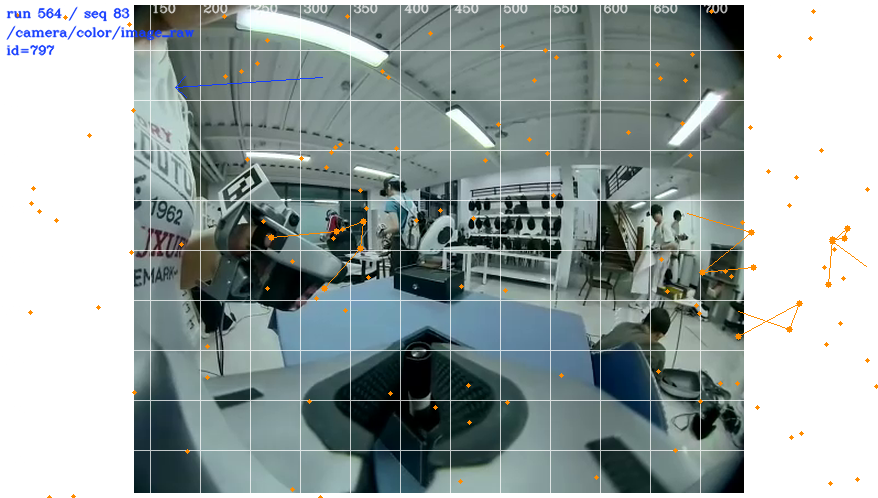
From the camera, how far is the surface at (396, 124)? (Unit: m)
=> 2.31 m.
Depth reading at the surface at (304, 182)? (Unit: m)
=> 3.50 m.
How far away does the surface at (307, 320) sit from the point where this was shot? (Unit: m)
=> 0.34 m.
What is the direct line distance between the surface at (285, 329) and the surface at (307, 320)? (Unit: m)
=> 0.06 m.
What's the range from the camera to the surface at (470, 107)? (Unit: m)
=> 2.01 m.
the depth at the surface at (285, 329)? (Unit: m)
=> 0.28 m.
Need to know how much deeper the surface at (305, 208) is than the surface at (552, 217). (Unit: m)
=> 0.83 m.
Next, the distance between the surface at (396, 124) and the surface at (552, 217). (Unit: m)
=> 3.17 m.
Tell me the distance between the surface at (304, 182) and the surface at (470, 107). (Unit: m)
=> 4.34 m.
